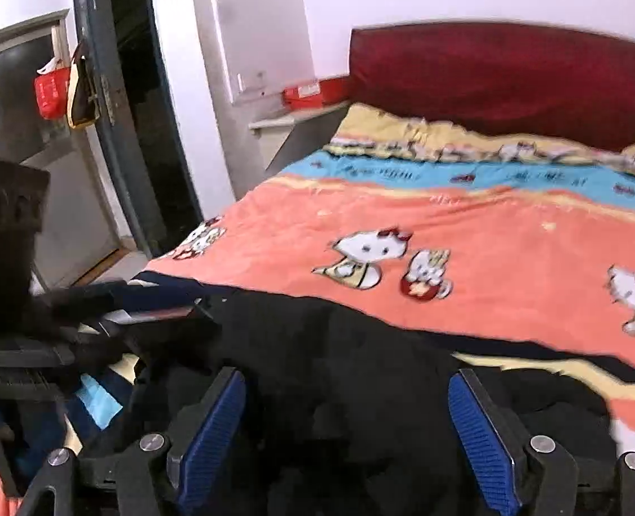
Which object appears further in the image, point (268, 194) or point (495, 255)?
point (268, 194)

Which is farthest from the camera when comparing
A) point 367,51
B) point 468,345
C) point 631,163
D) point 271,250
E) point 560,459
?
point 367,51

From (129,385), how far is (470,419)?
466 mm

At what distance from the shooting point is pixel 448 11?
1179 mm

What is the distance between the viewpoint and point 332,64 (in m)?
1.60

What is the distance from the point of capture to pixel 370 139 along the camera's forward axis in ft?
4.37

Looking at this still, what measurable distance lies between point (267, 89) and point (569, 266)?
54.41 inches

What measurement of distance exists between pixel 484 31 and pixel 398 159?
0.71m

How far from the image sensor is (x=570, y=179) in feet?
2.62

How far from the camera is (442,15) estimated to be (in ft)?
3.94

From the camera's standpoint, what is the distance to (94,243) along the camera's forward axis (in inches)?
80.33

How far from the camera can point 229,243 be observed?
766 mm

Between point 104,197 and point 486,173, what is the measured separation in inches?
89.50

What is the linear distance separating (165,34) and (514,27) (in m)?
1.40

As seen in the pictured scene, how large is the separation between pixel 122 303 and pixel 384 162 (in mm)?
1061

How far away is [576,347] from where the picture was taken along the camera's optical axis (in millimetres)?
346

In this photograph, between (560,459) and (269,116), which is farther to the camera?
(269,116)

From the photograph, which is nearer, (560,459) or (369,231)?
(560,459)

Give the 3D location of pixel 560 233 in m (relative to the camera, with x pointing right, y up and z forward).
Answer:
(0.490, 0.058, 0.581)

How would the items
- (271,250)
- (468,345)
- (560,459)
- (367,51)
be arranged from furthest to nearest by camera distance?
(367,51), (271,250), (468,345), (560,459)

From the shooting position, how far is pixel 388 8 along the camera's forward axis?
1310 millimetres

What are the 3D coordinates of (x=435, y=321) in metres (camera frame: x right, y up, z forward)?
(0.165, -0.088, 0.463)

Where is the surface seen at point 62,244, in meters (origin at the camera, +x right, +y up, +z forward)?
(-1.686, 0.121, 1.836)
